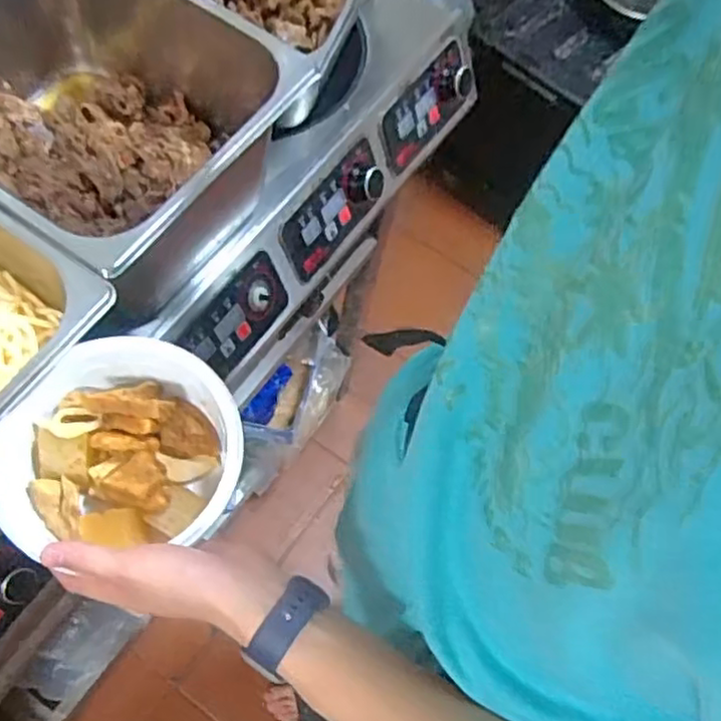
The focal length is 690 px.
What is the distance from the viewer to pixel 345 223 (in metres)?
0.811

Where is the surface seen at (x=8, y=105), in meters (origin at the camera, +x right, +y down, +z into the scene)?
(-0.367, -0.254, 0.725)

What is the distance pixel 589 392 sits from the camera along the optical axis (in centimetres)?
27.4

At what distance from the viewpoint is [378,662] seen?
37.2 cm

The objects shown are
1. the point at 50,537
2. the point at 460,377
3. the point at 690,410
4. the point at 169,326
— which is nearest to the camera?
the point at 690,410

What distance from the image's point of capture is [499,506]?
32.1cm

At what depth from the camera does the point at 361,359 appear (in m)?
1.691

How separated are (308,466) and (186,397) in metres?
1.055

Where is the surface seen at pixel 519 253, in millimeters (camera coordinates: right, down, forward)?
(65, -41, 323)

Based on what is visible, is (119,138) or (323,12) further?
(323,12)

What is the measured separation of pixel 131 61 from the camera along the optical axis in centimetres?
78.6

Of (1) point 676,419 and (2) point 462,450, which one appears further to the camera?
(2) point 462,450

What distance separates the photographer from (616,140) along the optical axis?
0.961ft

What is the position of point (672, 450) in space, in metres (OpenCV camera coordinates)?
(0.091, 0.030, 0.220)

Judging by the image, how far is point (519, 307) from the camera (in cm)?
32.9

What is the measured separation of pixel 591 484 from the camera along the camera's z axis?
25.8cm

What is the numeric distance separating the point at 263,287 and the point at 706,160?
52.9 cm

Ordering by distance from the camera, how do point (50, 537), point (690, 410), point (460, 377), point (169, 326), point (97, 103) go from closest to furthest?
point (690, 410) → point (460, 377) → point (50, 537) → point (169, 326) → point (97, 103)

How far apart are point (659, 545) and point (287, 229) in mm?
587

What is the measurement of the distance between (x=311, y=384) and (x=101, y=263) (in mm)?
810

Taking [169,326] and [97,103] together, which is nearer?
[169,326]

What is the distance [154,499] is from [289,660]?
143 millimetres

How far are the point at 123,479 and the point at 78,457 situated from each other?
4.6 centimetres
